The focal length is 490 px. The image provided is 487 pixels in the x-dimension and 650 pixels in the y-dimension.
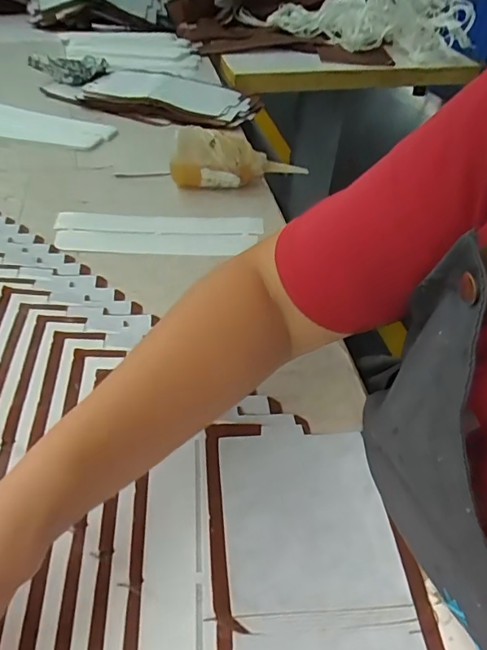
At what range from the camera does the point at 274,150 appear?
1.135 m

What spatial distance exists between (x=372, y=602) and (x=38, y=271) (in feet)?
1.315

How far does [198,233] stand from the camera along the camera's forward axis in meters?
0.538

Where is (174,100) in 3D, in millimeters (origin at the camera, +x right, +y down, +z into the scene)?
(-106, -344, 747)

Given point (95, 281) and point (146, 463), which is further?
point (95, 281)

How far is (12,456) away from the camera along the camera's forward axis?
33.4cm

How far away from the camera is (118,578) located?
281mm

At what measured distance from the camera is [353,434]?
0.360 m

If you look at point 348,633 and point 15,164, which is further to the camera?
point 15,164

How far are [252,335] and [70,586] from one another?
18.1 centimetres

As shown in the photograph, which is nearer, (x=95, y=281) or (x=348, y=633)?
(x=348, y=633)

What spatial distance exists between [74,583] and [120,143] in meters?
0.562

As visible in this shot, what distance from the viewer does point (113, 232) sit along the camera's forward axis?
21.07 inches

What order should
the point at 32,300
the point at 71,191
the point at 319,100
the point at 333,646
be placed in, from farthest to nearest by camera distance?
the point at 319,100, the point at 71,191, the point at 32,300, the point at 333,646

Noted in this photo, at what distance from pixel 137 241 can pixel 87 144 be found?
24.0cm

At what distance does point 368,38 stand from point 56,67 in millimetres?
566

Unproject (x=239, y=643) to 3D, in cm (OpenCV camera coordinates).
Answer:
(-0.2, 17.2, 26.4)

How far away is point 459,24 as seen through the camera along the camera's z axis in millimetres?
870

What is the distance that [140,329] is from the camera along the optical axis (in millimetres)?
429

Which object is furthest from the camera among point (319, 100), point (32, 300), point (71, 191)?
point (319, 100)

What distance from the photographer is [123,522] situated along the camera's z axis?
0.980 ft

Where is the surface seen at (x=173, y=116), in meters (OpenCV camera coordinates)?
(-0.107, -0.320, 0.750)

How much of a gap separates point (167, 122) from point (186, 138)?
0.678 feet
